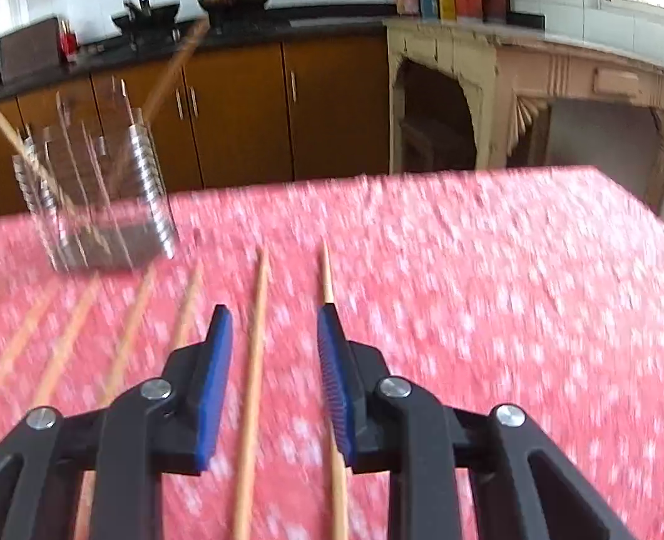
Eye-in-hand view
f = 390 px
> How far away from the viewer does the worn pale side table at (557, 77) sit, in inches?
Approximately 25 in
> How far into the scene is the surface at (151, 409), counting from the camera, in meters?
Approximately 0.07 m
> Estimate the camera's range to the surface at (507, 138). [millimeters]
Approximately 726 mm
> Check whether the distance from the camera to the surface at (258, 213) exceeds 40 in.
No
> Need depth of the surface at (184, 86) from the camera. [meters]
Approximately 1.24 m
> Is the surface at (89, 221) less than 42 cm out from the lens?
Yes
